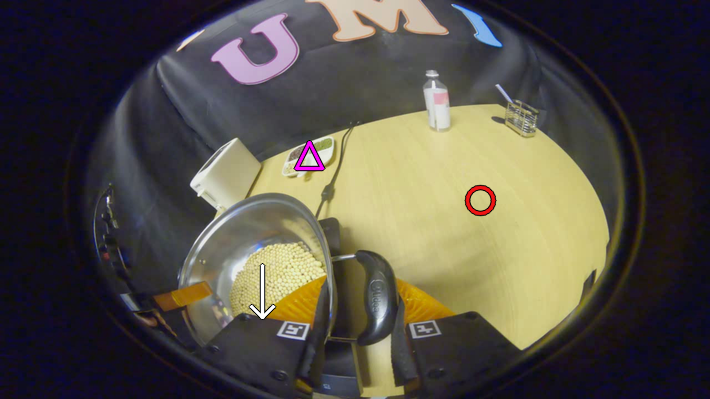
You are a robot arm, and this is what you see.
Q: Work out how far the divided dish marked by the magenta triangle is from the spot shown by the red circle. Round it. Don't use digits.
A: Thirty-nine centimetres
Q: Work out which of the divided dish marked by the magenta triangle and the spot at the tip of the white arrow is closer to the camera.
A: The spot at the tip of the white arrow
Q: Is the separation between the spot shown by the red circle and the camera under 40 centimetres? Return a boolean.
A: True
